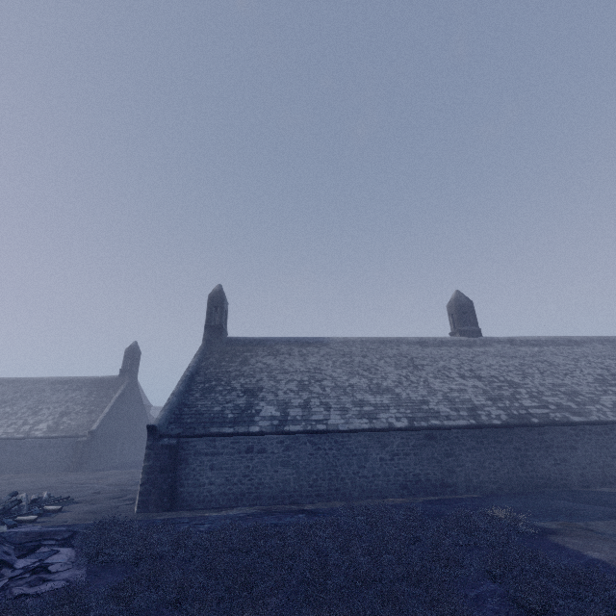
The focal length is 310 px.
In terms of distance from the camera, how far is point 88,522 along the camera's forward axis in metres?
11.2

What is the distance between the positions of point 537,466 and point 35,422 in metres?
38.8

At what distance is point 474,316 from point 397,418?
13602 millimetres

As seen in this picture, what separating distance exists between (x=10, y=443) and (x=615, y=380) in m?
45.9

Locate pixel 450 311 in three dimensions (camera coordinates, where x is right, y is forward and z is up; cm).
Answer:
(1157, 2492, -27)

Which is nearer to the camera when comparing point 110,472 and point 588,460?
point 588,460

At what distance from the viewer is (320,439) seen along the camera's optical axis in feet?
46.0

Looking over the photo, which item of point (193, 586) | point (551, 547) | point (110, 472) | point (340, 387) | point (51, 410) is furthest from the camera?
point (51, 410)

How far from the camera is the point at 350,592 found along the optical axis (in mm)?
5383

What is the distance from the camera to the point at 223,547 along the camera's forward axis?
7.47 metres

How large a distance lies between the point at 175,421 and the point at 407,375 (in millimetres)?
12725

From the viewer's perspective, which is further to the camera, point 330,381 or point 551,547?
point 330,381

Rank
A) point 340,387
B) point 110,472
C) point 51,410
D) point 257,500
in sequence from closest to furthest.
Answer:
point 257,500 → point 340,387 → point 110,472 → point 51,410

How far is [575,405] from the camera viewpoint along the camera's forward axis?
16250 mm

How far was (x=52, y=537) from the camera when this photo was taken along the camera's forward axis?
28.7 ft

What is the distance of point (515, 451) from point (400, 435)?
5508mm

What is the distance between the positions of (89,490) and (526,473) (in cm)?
2294

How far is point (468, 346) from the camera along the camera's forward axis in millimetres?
22625

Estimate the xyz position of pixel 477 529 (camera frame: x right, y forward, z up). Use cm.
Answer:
(464, 841, -606)

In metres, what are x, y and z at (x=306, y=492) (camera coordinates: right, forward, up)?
(-0.06, 13.22, -7.91)

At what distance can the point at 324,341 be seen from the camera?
2212cm

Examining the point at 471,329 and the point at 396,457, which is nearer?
the point at 396,457

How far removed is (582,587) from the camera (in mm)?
5387
